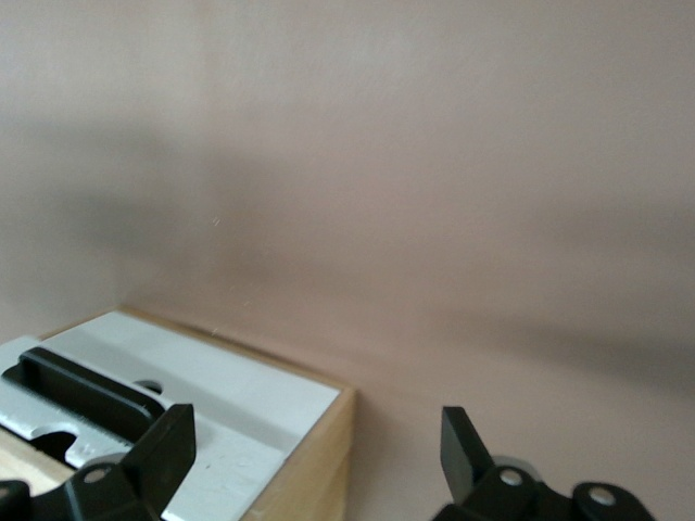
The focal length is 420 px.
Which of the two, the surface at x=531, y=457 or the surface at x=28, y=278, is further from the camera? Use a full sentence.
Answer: Of the surface at x=531, y=457 and the surface at x=28, y=278, the more distant from the viewpoint is the surface at x=28, y=278.
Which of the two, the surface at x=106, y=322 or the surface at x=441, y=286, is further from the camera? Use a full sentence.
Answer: Of the surface at x=106, y=322 and the surface at x=441, y=286, the more distant from the viewpoint is the surface at x=106, y=322.
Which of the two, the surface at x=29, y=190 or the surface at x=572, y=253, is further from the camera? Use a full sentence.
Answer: Of the surface at x=29, y=190 and the surface at x=572, y=253, the more distant from the viewpoint is the surface at x=29, y=190.
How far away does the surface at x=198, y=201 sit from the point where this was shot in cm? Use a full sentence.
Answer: Relative to the camera, the surface at x=198, y=201 sits at a depth of 43.4 centimeters.
